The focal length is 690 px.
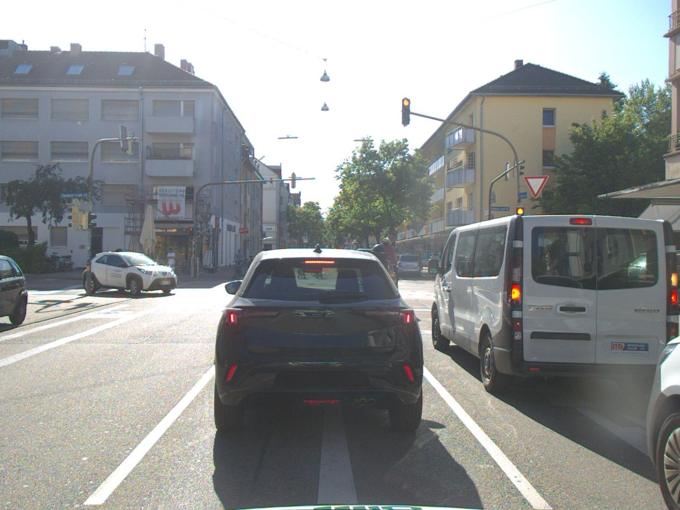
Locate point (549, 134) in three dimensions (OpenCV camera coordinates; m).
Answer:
(14.71, -8.03, 48.27)

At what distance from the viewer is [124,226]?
156ft

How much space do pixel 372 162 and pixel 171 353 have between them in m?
51.1

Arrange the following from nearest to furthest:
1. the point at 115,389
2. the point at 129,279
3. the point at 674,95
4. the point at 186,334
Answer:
the point at 115,389
the point at 186,334
the point at 674,95
the point at 129,279

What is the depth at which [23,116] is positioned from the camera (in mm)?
47508

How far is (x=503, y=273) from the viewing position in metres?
7.48

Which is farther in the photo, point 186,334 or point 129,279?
point 129,279

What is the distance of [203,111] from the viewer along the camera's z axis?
156ft

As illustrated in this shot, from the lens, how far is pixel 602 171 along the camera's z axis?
135ft

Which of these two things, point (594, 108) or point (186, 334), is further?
point (594, 108)

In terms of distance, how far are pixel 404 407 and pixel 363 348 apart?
586 mm

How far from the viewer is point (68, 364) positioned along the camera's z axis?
951 cm

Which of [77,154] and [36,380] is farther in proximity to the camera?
[77,154]

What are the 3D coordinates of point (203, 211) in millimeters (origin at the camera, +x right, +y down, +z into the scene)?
(-9469, -2865, 47586)

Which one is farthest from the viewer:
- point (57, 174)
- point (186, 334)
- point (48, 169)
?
point (57, 174)

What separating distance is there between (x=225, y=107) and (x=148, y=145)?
7.56 meters

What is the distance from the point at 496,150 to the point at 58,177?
28995mm

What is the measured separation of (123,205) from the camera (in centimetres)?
4763

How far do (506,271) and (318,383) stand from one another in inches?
114

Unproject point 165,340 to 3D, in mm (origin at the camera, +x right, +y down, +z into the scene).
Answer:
(-3076, 1433, 12044)

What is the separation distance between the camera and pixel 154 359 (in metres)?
9.90

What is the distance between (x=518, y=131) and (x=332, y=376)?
45.4m

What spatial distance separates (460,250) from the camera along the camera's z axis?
9.97 metres
